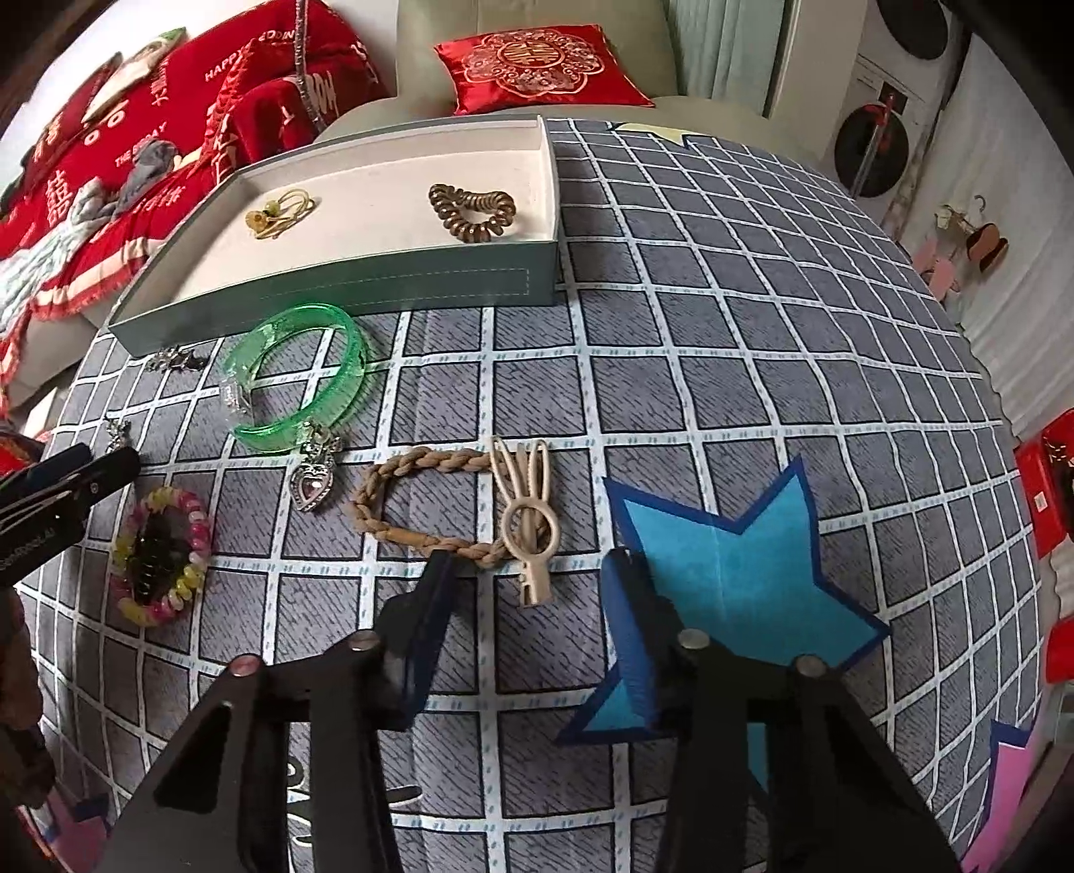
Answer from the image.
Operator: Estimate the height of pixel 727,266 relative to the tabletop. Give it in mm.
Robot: About 0 millimeters.
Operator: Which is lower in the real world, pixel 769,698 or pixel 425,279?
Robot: Pixel 425,279.
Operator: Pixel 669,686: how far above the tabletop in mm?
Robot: About 50 millimeters.
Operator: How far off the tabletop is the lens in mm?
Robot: About 129 millimeters.
